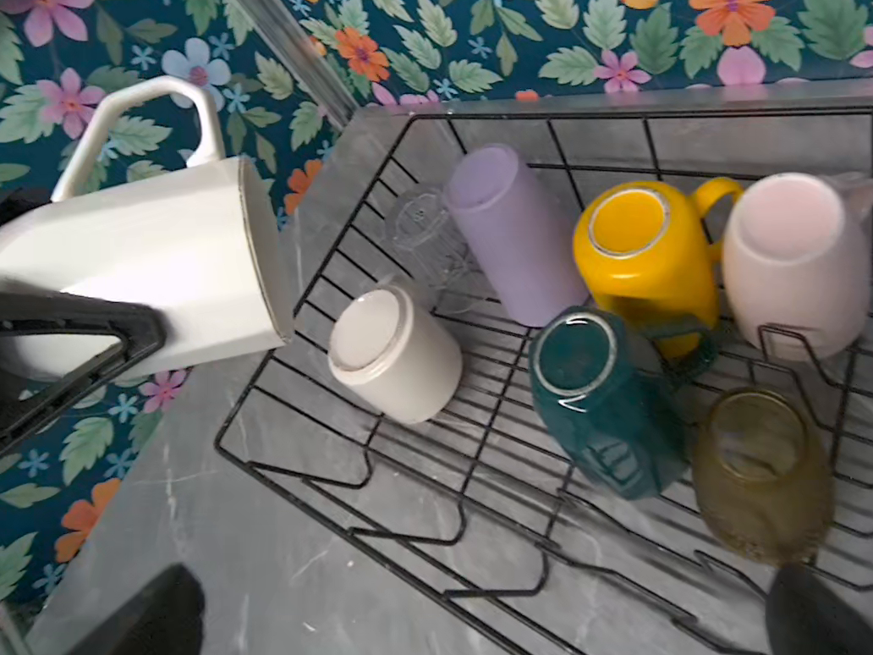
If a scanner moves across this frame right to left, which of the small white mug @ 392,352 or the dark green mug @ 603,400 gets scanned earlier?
The dark green mug
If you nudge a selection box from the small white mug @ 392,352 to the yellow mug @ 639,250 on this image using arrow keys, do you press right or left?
Right
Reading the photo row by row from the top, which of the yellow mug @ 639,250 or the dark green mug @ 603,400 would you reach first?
The yellow mug
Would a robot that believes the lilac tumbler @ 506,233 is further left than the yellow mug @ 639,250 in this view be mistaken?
No
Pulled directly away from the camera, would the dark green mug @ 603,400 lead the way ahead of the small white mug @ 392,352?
No
